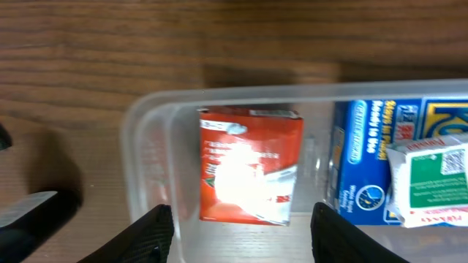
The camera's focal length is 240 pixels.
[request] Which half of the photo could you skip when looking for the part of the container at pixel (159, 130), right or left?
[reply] right
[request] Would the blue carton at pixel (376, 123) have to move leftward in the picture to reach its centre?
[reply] yes
